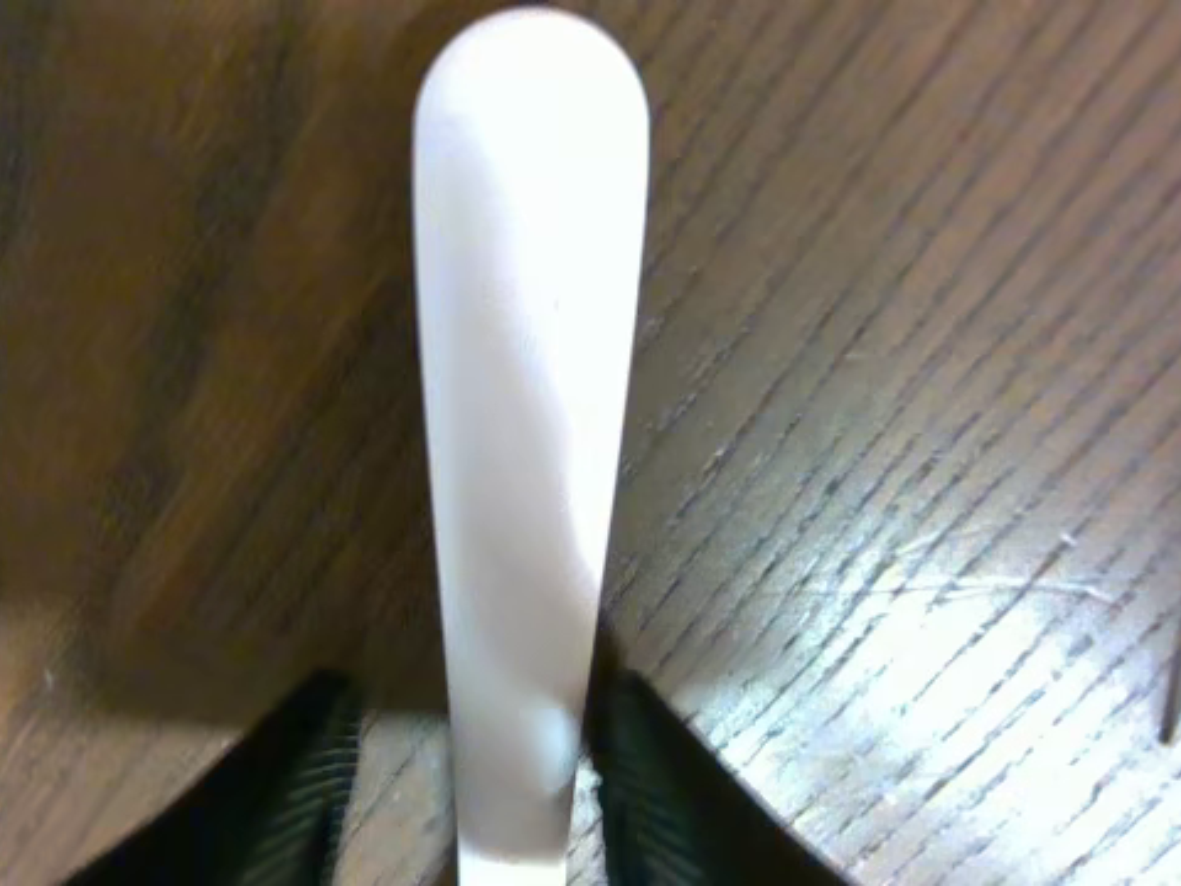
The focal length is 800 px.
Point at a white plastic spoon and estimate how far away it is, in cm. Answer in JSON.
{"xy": [532, 114], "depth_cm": 7.4}
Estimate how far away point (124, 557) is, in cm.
9.5
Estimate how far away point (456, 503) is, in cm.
8.7
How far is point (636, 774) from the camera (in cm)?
7.4
